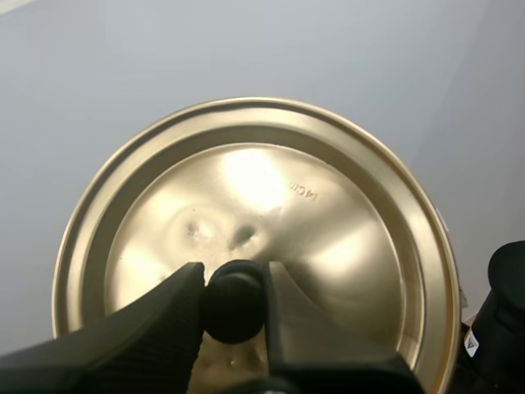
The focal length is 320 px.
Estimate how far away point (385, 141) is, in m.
0.519
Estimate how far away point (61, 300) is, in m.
0.142
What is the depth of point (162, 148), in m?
0.149
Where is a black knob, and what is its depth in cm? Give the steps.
Location: (234, 310)
Edge pixels: (232, 262), (232, 343)
Span in pixels = 343 − 262 = 81 px
Physical span ≈ 3.0 cm
Distance = focal length × physical span / span in pixels = 320 × 3.0 / 81 = 11.9 cm
